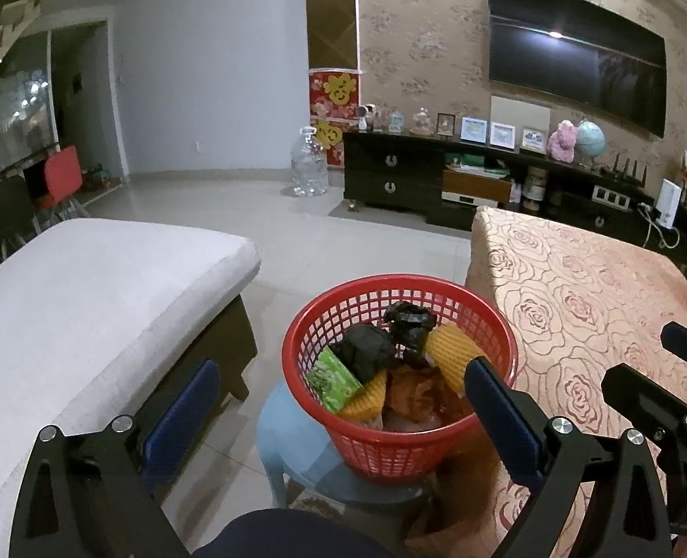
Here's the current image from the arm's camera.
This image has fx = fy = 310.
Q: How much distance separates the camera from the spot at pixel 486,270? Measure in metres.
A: 0.497 m.
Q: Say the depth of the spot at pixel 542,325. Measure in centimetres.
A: Somewhere near 35.3 cm.
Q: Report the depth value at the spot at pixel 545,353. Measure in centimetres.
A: The spot at pixel 545,353 sits about 31.3 cm away.
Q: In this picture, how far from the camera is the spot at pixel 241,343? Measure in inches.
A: Around 22.8 in.
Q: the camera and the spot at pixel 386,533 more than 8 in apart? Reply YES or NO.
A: YES
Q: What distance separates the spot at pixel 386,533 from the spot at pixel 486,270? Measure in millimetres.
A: The distance is about 512 mm.
